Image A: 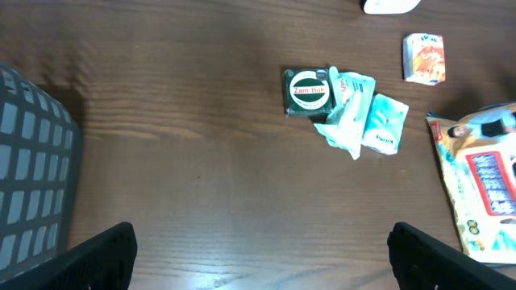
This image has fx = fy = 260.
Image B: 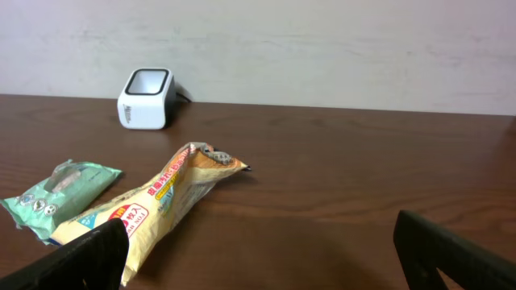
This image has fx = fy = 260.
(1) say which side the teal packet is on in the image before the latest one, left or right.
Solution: Right
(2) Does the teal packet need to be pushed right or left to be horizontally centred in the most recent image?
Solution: Right
